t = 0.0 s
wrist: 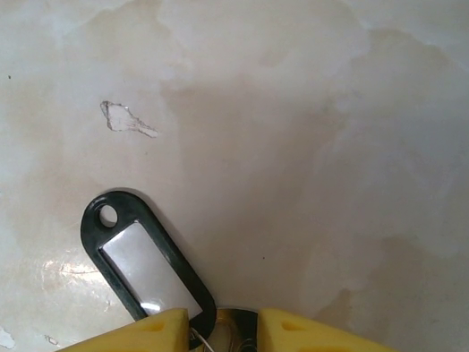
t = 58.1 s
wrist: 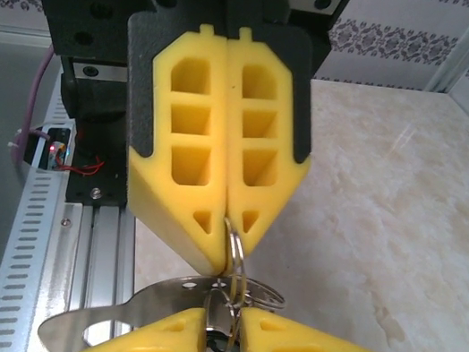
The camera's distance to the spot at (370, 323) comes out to 38.5 centimetres.
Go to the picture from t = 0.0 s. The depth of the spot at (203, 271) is 9.4 centimetres.
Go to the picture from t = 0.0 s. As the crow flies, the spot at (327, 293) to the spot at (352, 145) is 3.8 centimetres.
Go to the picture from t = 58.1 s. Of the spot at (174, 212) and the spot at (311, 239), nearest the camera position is the spot at (174, 212).
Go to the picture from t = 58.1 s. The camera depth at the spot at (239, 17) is 9.9 centimetres.
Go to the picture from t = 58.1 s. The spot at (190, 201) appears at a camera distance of 8.9 centimetres.
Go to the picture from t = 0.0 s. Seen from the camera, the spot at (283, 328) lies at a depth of 7.7 centimetres.
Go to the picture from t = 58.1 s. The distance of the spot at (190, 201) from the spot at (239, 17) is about 5.3 centimetres.
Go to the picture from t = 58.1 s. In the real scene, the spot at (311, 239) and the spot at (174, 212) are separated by 38.3 centimetres, point to point.
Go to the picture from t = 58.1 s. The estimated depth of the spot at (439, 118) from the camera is 75.2 centimetres.
